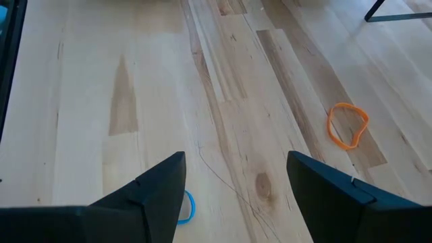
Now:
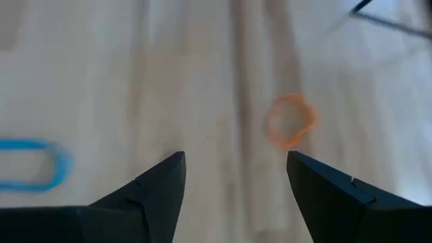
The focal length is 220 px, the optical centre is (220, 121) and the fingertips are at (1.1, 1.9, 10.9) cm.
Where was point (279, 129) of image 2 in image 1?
[341, 134]
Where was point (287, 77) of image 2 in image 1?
[330, 90]
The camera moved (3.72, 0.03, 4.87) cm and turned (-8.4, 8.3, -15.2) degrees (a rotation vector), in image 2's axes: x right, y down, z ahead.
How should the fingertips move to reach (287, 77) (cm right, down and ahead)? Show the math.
Match in image 1: (330, 90)
Lens distortion: small
With the camera's turn undone = (330, 90) rotated by (8.4, -8.3, 15.2) degrees = (303, 85)
Shift in x = 303 - 287 = 16 px
Pixels from centre = 303 - 220 = 83 px
Depth = (focal length · move right - pixels from centre · move ahead) / shift = (220 · 3.72 - 83 · 4.87) / 16 = (818.4 - 404.21) / 16 = 414.19 / 16 = 25.9 cm
Right of the camera = (x - centre x) · depth / focal length = (287 - 220) · 25.9 / 220 = 7.9 cm
Down from the camera = (y - centre y) · depth / focal length = (77 - 121) · 25.9 / 220 = -5.2 cm
Offset = (right, down, depth) - fingertips = (7.9, -5.2, 25.9) - (1.1, 1.9, 10.9) = (6.8, -7.1, 15.0) cm
If I closed now, would that point be between the fingertips? no
